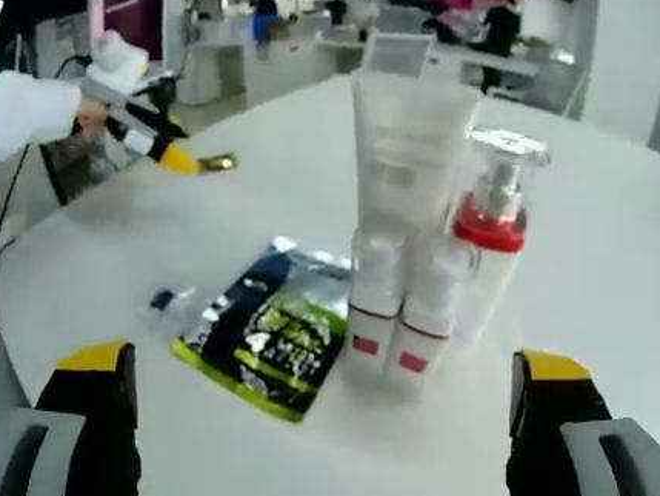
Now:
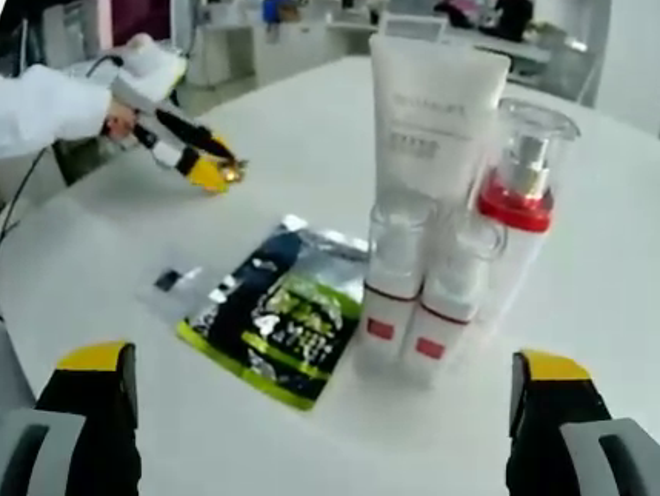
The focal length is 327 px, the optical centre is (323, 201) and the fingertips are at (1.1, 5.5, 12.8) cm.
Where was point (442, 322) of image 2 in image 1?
[423, 338]
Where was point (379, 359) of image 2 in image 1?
[365, 373]
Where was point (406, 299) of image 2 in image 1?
[388, 317]
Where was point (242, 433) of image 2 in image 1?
[236, 445]
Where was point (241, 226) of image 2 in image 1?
[232, 247]
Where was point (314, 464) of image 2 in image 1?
[306, 473]
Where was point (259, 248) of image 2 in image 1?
[250, 269]
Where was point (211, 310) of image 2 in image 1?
[205, 328]
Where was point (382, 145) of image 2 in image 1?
[363, 172]
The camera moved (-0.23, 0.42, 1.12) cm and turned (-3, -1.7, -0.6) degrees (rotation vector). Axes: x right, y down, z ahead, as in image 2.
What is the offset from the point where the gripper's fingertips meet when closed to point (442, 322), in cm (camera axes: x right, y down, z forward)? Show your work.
Same point in image 1: (423, 338)
Lens distortion: too large to triangulate
Estimated depth ≈ 13.7 cm
Right of the camera ≈ 5.5 cm
Down from the camera ≈ 5.6 cm
From the fingertips = (right, down, depth) - fingertips = (5.5, 5.6, 13.7) - (1.1, 5.5, 12.8) = (4.4, 0.1, 0.9) cm
Between the fingers? maybe
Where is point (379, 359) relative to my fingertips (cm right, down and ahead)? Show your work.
Same point in image 1: (365, 373)
Lens distortion: too large to triangulate
Estimated depth ≈ 18.1 cm
Right of the camera ≈ 3.4 cm
Down from the camera ≈ 9.7 cm
From the fingertips = (right, down, depth) - fingertips = (3.4, 9.7, 18.1) - (1.1, 5.5, 12.8) = (2.3, 4.2, 5.3) cm
Between the fingers? no
